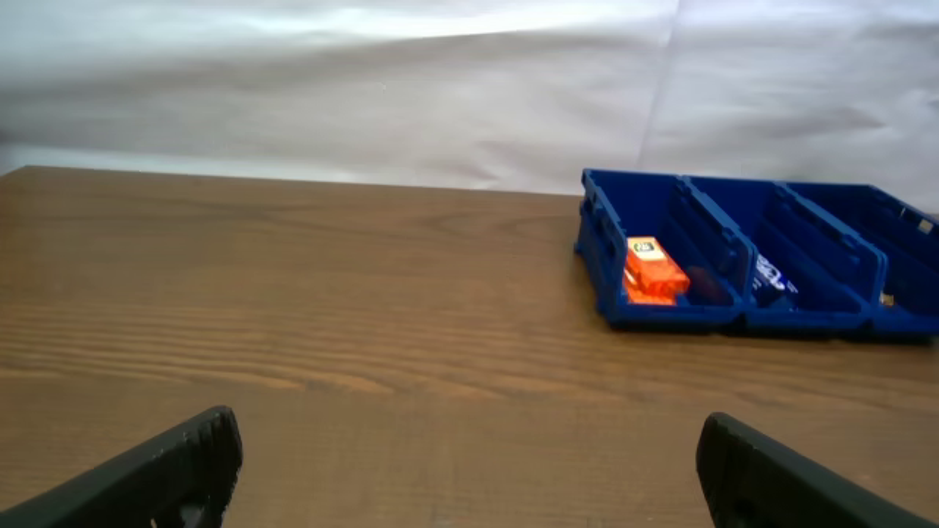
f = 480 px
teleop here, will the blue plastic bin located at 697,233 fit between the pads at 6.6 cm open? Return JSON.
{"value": false}
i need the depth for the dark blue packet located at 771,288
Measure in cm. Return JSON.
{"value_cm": 38.1}
